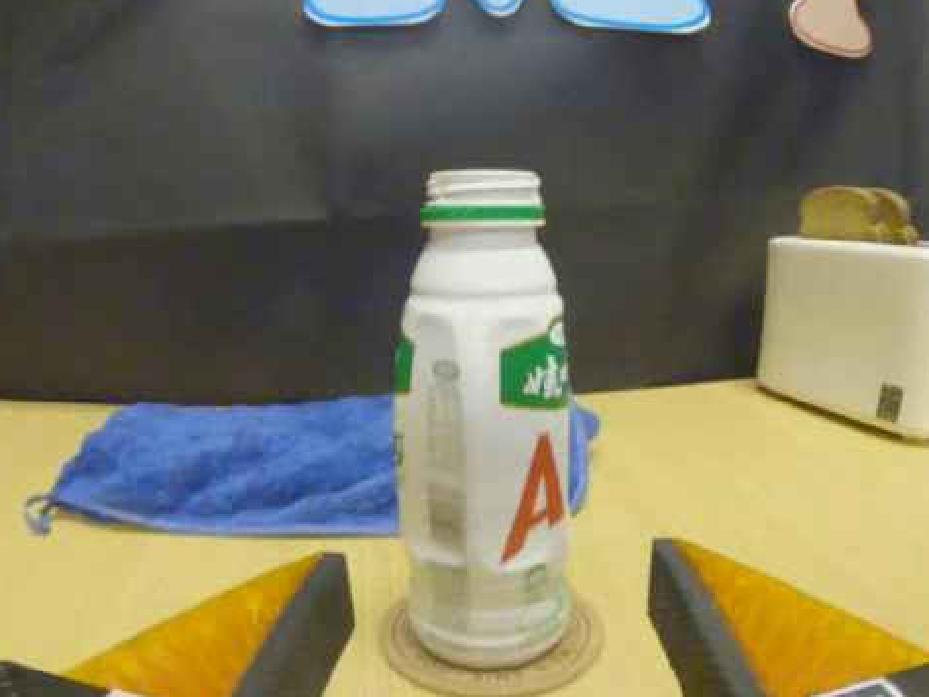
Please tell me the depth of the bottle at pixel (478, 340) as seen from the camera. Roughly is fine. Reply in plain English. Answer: The distance between the lens and the bottle at pixel (478, 340) is 18 centimetres.
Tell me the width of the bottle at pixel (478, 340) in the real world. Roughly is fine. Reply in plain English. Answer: The real width of the bottle at pixel (478, 340) is roughly 6 centimetres.
